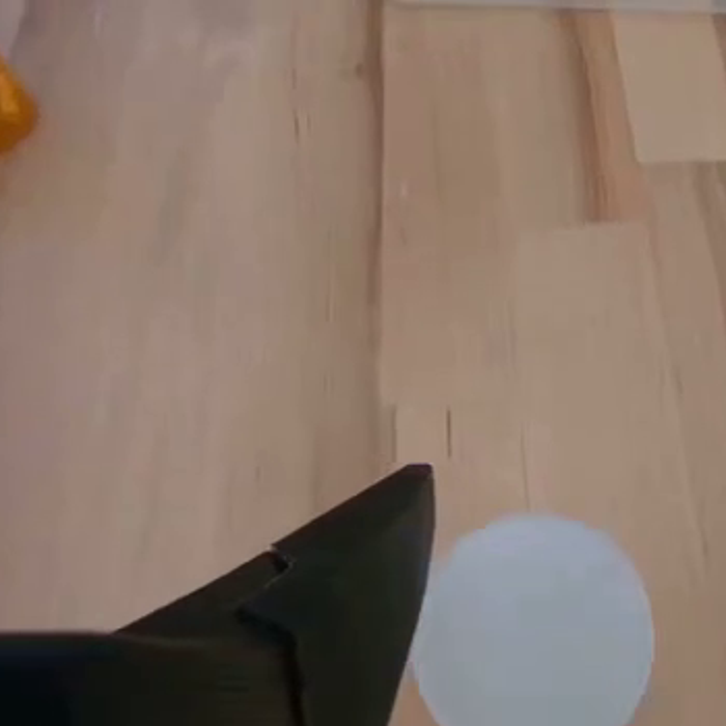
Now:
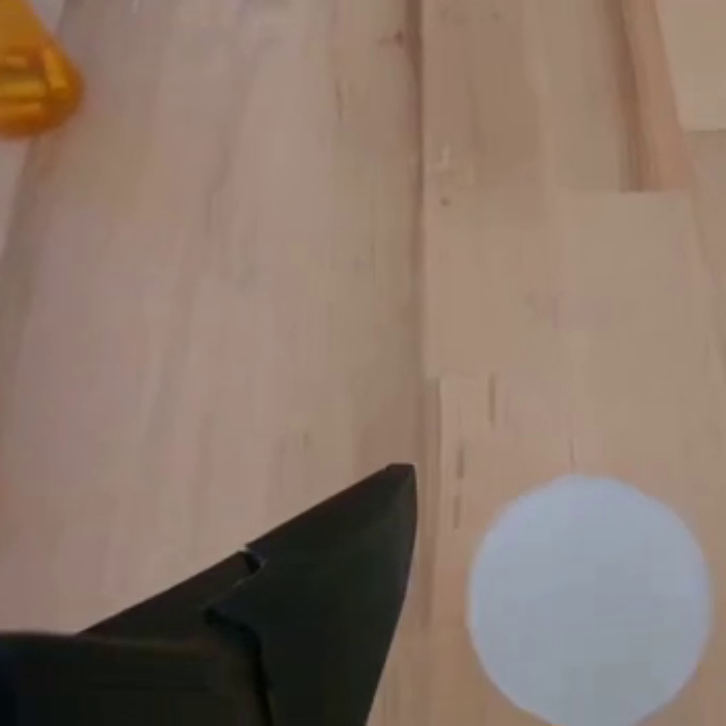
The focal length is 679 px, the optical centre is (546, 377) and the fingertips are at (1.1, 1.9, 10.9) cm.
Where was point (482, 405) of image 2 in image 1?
[439, 438]
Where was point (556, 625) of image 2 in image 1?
[503, 658]
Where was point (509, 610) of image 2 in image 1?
[455, 645]
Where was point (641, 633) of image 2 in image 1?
[587, 664]
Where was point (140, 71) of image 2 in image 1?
[97, 96]
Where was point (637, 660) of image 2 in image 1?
[583, 691]
